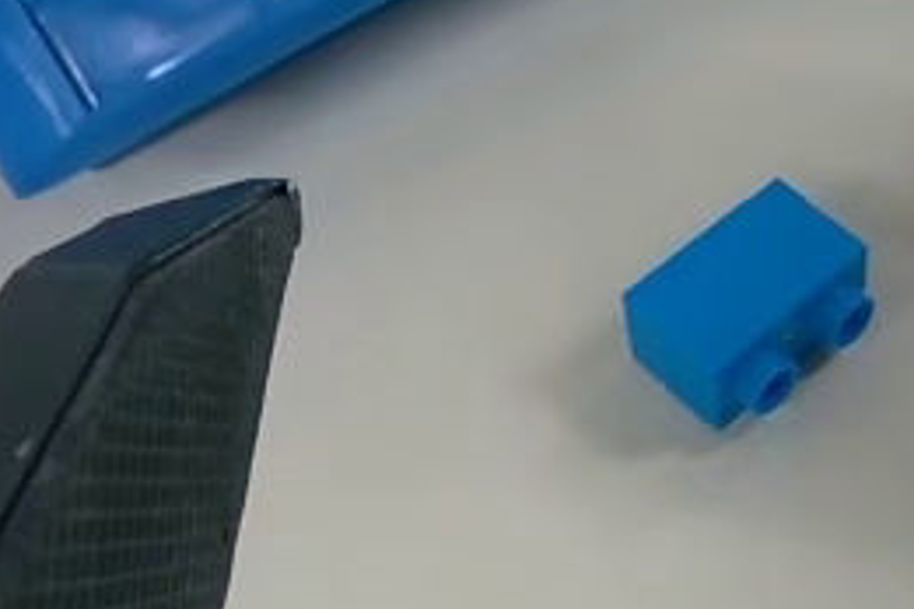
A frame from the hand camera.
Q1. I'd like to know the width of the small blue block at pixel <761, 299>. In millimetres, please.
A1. approximately 33 mm

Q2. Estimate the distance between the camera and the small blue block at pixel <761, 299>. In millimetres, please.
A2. approximately 193 mm

